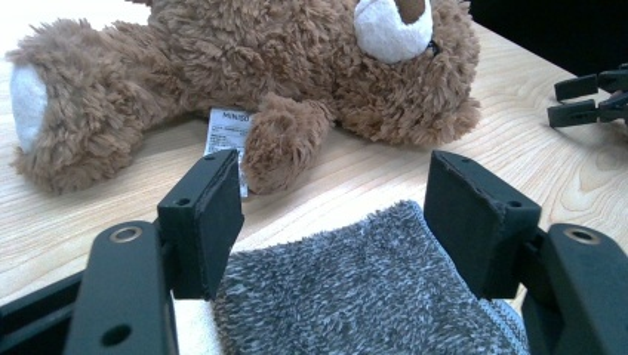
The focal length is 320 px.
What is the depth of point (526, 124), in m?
0.350
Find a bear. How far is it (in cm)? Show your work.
Position in the image: (245, 82)
Endpoints: (48, 96), (470, 96)
Size in pixels = 470 - 48 = 422 px
Actual size: about 26.3 cm
Depth = focal length * actual size / size in pixels = 320 * 26.3 / 422 = 19.9 cm
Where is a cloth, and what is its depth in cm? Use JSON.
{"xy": [356, 295], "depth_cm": 16.1}
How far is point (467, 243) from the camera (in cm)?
8.5
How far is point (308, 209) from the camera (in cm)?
21.2
